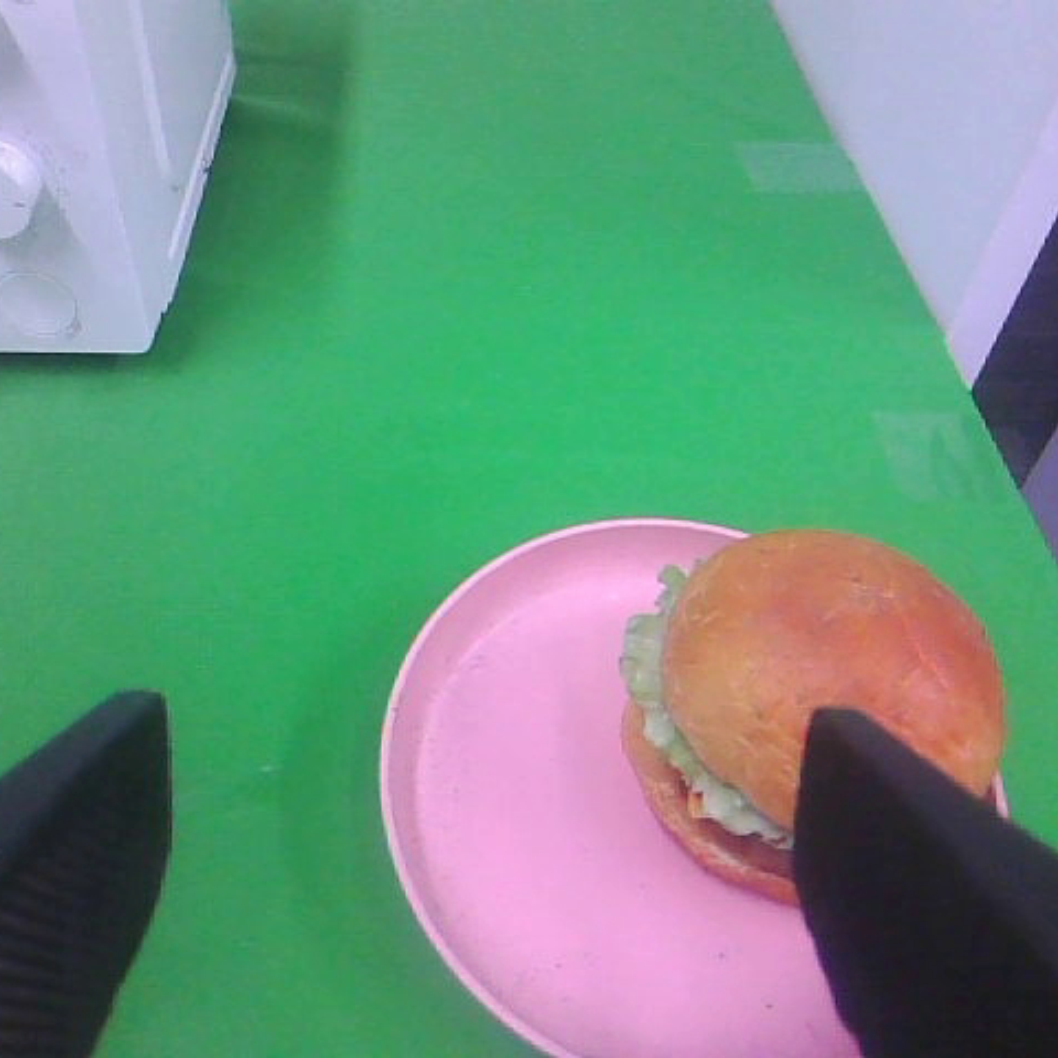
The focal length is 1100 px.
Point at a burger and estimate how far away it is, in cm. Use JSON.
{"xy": [792, 622], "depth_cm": 31.4}
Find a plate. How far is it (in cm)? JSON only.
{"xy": [556, 898], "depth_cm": 34.8}
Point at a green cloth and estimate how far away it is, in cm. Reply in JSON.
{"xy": [543, 265], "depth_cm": 57.2}
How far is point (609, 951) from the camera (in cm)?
33.8
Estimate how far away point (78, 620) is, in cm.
41.5
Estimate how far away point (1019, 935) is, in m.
0.08
